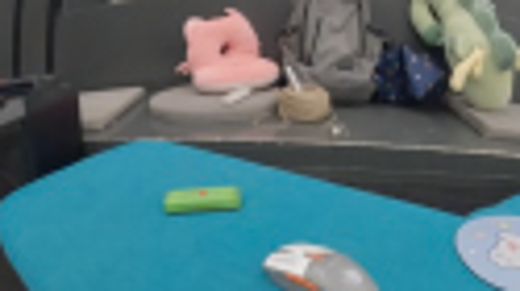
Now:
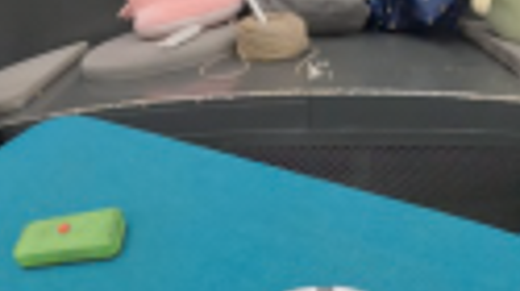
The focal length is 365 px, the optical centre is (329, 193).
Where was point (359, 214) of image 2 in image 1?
[369, 200]
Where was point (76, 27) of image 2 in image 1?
[135, 72]
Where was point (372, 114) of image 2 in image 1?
[375, 159]
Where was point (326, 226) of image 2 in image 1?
[352, 203]
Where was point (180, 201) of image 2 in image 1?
[268, 189]
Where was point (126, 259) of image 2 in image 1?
[245, 212]
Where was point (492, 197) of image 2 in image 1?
hidden
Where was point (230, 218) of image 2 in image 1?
[300, 197]
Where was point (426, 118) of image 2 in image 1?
[411, 163]
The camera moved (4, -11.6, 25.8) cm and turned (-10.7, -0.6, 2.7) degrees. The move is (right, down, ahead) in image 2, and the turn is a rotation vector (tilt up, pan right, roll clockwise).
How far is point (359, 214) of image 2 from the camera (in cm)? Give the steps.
In image 1: (369, 200)
Lens distortion: small
With the camera's turn undone = (369, 200) rotated by (10.7, 0.6, -2.7) degrees = (372, 129)
Parallax in y = 129 - 214 = -85 px
Pixels from centre = 129 - 193 = -64 px
Depth = (focal length * move down - pixels from centre * move ahead) / parallax = (365 * (-11.6) - (-64) * 25.8) / (-85) = (-4234 - (-1651.2)) / (-85) = -2582.8 / (-85) = 30.4 cm
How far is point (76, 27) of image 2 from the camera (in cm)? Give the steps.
In image 1: (135, 72)
Lens distortion: too large to triangulate
Depth by eye ≈ 88.0 cm
